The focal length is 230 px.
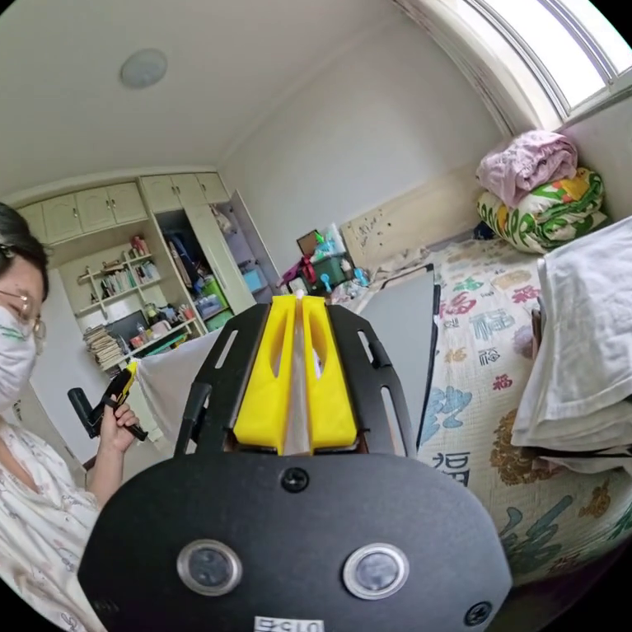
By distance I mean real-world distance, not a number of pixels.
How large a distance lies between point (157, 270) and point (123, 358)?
1426 mm

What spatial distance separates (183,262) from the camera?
2.839 m

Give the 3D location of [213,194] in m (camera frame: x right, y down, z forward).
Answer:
(-1.668, -2.010, 3.241)

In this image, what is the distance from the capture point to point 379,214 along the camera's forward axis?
8.503 ft

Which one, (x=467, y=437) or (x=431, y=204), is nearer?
(x=467, y=437)

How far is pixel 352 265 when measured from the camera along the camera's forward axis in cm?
293.4

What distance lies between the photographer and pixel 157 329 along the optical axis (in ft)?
8.139

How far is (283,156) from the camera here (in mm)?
2804

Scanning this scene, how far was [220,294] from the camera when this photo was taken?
3.204 meters

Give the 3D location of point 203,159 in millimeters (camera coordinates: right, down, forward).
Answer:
(-1784, -2513, 2898)

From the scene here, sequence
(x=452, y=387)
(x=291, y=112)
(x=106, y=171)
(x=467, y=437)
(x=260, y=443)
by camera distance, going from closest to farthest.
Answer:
1. (x=260, y=443)
2. (x=467, y=437)
3. (x=452, y=387)
4. (x=106, y=171)
5. (x=291, y=112)

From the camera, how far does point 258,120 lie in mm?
2637

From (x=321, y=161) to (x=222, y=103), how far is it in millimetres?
1523

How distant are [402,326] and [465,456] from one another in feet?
2.448

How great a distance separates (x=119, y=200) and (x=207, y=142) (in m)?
1.525

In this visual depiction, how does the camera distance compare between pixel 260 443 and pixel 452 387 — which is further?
pixel 452 387

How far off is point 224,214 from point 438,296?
361.0 centimetres

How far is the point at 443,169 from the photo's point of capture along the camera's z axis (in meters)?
2.034

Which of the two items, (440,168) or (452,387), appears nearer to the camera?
(452,387)

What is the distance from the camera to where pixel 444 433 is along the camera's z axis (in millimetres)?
475

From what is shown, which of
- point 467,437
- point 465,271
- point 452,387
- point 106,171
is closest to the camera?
point 467,437

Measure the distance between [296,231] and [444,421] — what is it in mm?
3146

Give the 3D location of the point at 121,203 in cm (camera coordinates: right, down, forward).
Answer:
(-253.9, -146.0, 211.3)
